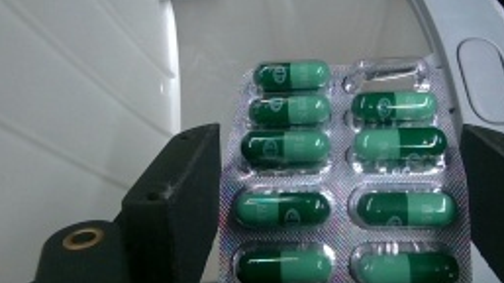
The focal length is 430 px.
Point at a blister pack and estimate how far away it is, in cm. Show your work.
Pixel: (346, 274)
Edge pixels: (220, 210), (465, 210)
Size in the image = 465 - 220 = 245 px
Physical size ≈ 5.0 cm
Depth = focal length · physical size / size in the image = 430 · 5.0 / 245 = 8.8 cm
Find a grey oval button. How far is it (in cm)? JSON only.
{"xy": [487, 85], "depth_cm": 17.9}
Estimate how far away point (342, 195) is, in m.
0.086
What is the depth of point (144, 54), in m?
0.194
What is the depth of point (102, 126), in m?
0.153
